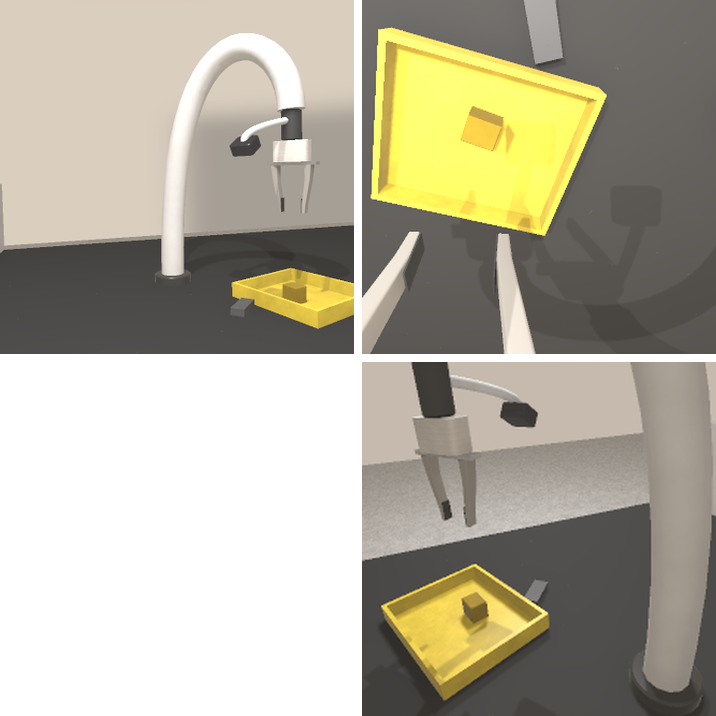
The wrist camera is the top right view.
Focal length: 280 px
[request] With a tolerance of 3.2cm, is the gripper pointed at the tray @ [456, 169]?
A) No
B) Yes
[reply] A
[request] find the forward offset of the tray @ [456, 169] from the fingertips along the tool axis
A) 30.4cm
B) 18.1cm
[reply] B
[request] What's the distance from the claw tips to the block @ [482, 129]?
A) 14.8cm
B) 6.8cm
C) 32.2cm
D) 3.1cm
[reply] A
